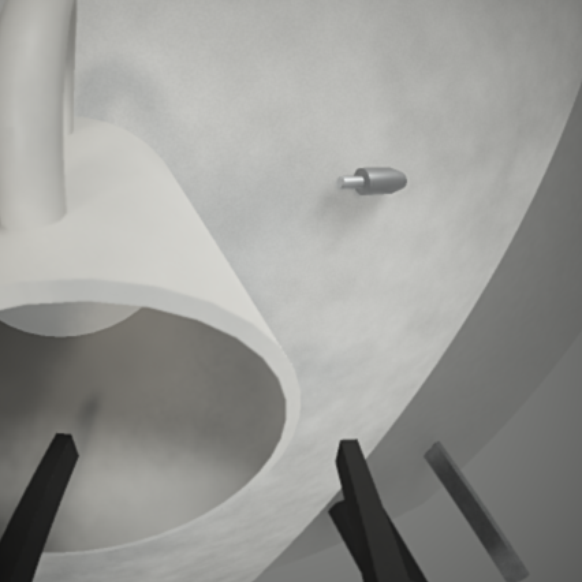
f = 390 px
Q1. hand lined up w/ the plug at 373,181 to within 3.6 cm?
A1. nope

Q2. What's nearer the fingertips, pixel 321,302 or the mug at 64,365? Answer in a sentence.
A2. Between pixel 321,302 and the mug at 64,365, the end effector is closest to the mug at 64,365.

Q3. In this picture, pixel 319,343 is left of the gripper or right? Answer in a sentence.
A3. Relative to my fingers, pixel 319,343 is on my right.

